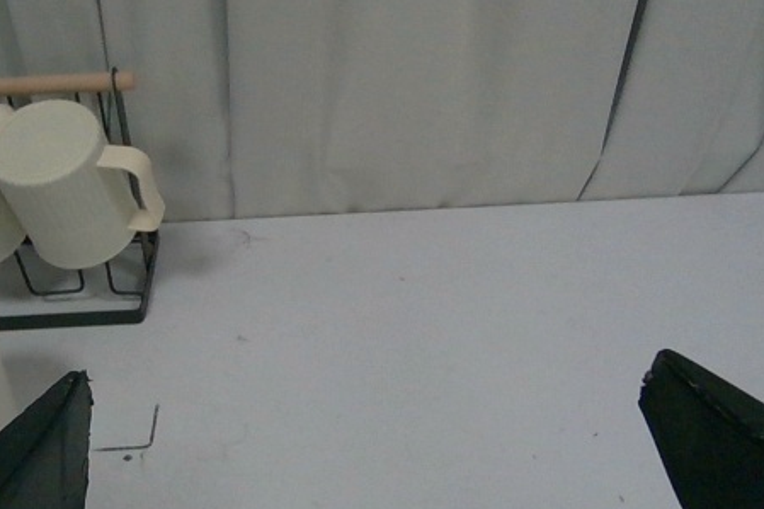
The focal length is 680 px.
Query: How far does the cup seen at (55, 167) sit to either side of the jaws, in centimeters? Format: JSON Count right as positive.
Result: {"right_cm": -15.2}
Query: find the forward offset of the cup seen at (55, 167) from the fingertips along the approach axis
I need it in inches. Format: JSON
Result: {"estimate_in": 12.0}
